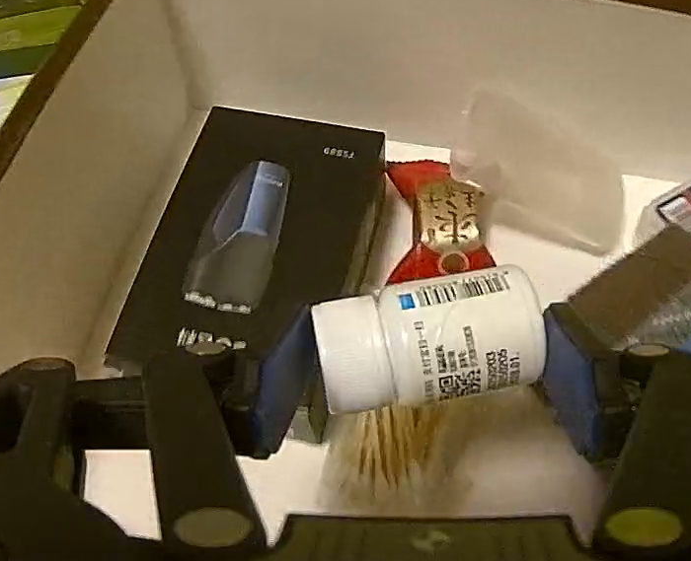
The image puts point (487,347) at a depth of 0.141 metres.
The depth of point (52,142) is 0.249 metres.
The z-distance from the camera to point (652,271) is 0.254 metres.
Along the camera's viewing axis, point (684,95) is 0.283 metres out.
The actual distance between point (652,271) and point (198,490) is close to 0.222 metres.
